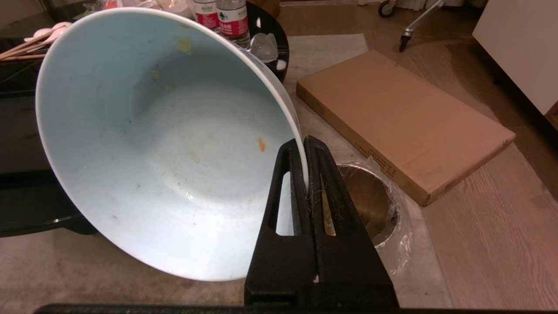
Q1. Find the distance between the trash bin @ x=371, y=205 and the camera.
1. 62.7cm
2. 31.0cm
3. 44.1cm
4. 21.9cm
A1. 1.

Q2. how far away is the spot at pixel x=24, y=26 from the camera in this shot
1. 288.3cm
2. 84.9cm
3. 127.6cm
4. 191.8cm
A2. 2.

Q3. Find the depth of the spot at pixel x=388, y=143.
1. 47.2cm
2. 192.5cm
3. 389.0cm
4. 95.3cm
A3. 4.

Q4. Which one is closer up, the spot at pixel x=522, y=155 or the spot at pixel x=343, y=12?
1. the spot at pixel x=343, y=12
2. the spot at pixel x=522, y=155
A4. 2.

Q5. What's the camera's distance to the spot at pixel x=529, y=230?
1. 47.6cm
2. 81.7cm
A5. 2.

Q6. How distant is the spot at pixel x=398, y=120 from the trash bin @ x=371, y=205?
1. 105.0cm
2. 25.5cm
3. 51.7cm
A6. 3.

